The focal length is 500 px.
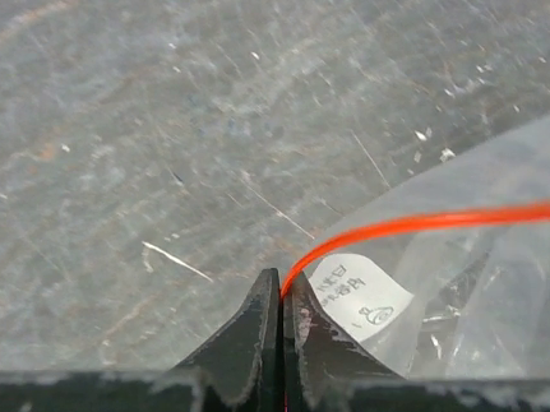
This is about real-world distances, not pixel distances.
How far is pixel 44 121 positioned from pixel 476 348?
415 mm

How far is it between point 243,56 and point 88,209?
189mm

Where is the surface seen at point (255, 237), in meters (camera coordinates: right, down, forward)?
(-0.015, 0.026, 0.399)

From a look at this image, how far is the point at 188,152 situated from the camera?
0.43 metres

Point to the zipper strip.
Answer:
(486, 216)

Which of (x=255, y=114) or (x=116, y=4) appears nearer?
(x=255, y=114)

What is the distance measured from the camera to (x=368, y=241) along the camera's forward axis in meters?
0.37

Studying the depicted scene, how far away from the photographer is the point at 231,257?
1.311 ft

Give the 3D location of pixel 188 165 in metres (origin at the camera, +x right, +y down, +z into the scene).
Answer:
(-0.073, -0.034, 0.425)

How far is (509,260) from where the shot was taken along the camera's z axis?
0.35 metres

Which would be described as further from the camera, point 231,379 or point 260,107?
point 260,107

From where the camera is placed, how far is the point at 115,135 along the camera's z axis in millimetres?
447

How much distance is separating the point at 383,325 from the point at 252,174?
6.29 inches

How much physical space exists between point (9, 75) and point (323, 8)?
306mm

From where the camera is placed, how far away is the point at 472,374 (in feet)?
1.09

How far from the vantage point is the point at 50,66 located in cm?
47.8

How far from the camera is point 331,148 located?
15.84 inches

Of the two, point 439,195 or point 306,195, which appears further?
point 306,195
